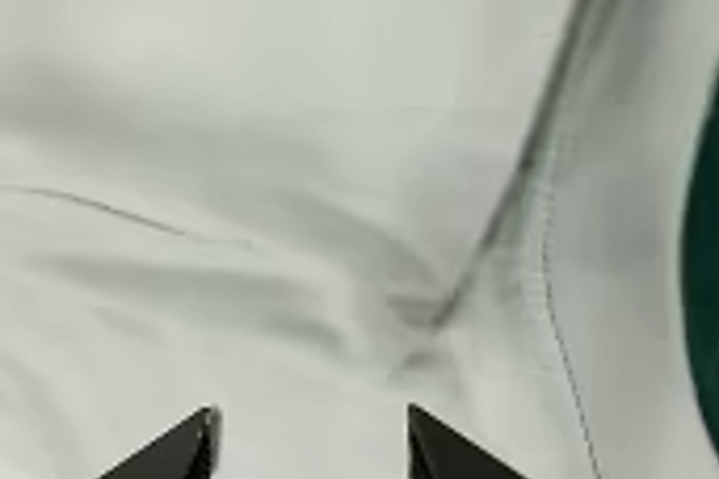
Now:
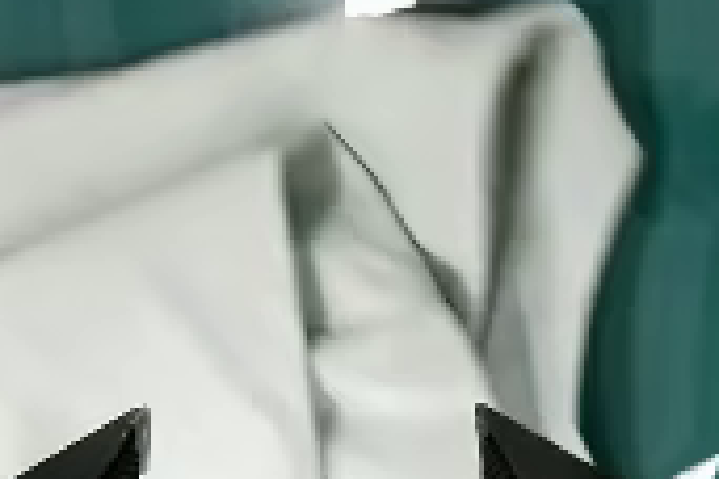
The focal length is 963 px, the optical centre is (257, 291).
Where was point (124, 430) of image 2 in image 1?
on the gripper
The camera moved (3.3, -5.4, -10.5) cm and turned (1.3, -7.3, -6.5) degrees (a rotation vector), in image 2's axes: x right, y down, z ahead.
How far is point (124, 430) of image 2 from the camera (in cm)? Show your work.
Match in image 1: it moves with the camera, so can't triangulate
Depth by eye: about 15.5 cm
